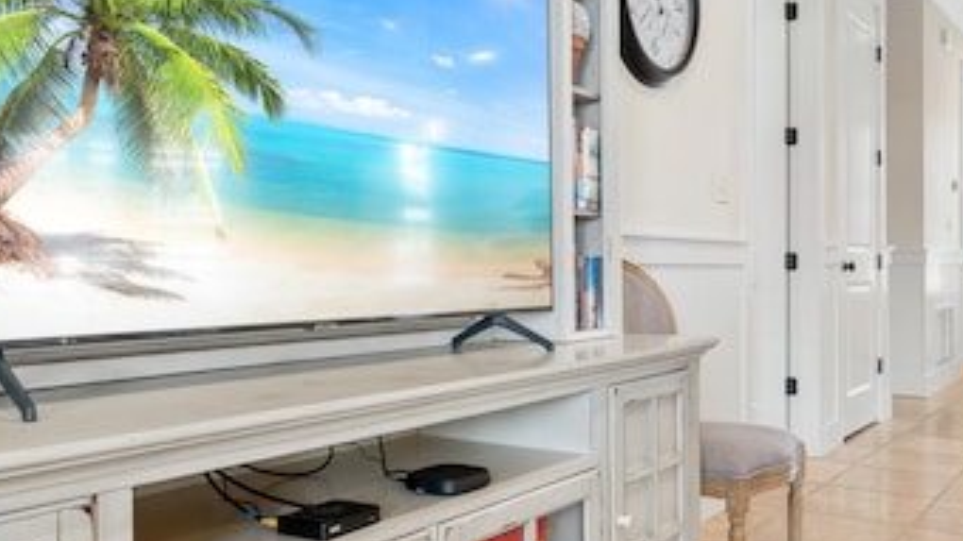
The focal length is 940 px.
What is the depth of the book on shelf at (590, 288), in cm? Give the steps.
Opposite edges: (590, 254), (590, 331)
Actual size ≈ 17.9 cm
Apparent size = 331 - 254 = 77 px
Distance = focal length × actual size / apparent size = 940 × 17.9 / 77 = 218.5 cm
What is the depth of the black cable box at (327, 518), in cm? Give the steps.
Opposite edges: (275, 529), (380, 511)
Actual size ≈ 14.8 cm
Apparent size = √((380 - 275)² + (529 - 511)²) = 107 px
Distance = focal length × actual size / apparent size = 940 × 14.8 / 107 = 130.0 cm
